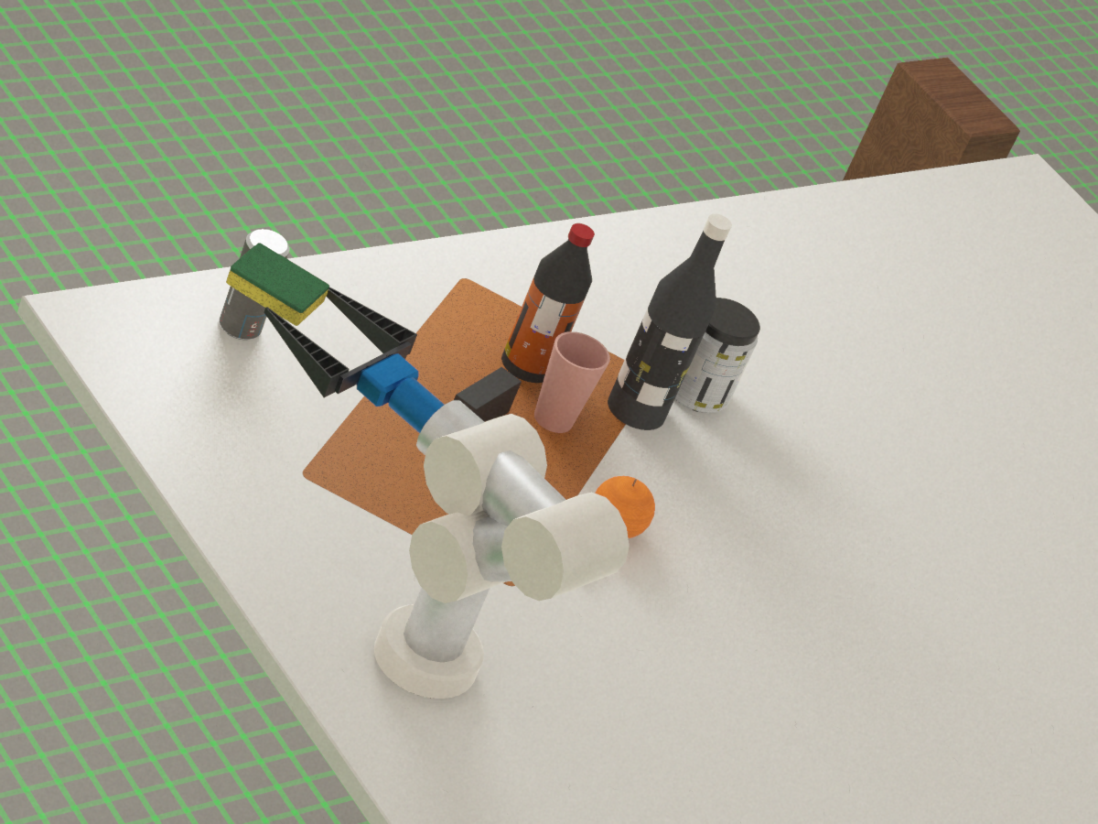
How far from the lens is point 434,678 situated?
11.409 feet

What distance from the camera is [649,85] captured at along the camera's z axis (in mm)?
6104

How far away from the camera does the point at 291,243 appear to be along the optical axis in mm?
5358

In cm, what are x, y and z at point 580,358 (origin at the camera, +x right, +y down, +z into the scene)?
(3.8, -6.5, 392.2)

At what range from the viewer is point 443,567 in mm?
3403

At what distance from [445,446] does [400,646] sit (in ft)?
0.781

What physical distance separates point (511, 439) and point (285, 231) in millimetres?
2021

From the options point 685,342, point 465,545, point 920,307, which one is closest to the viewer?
point 465,545

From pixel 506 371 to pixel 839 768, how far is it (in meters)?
0.649

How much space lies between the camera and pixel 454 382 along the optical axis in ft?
12.922

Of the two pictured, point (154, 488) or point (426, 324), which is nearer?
point (154, 488)

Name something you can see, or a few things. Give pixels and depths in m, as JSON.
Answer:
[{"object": "jar", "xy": [720, 358], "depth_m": 3.993}, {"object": "cup", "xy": [569, 380], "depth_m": 3.868}]

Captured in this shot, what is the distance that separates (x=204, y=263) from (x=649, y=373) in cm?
148.5

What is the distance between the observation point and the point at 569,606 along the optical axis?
369.0 cm

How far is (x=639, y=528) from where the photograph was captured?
378.2cm

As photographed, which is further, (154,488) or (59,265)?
(59,265)

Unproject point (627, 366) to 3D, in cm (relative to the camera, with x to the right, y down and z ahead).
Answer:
(9.6, -5.6, 395.9)

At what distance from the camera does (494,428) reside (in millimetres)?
3430
